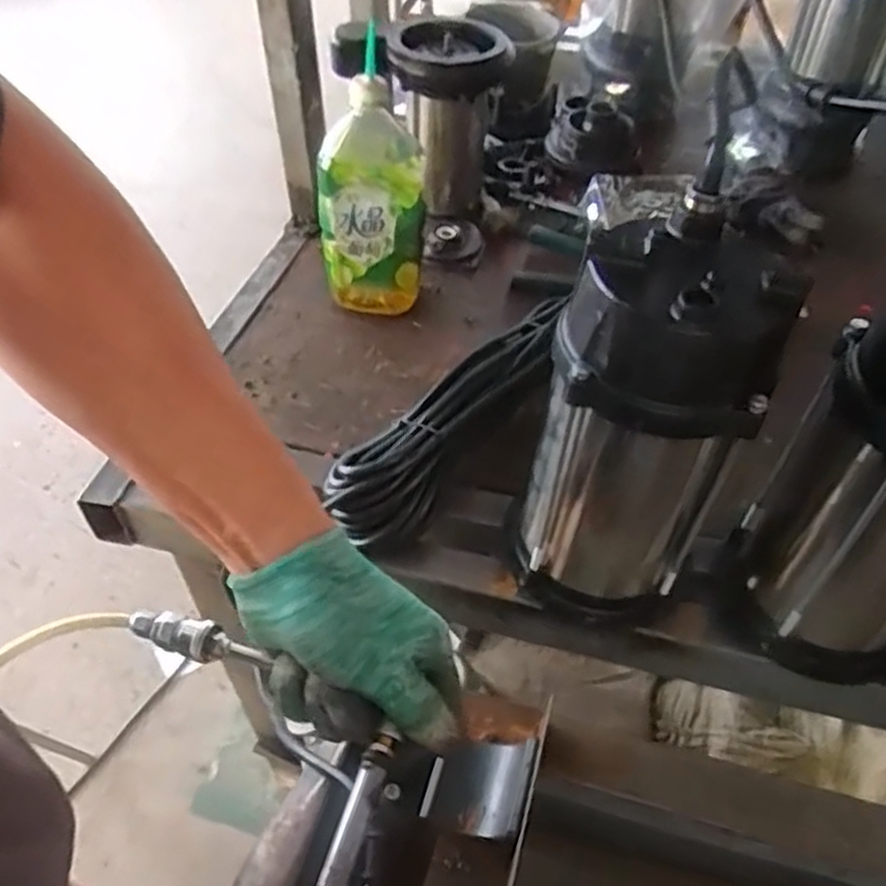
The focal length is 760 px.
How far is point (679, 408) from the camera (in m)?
0.43
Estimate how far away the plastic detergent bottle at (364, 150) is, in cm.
73.6
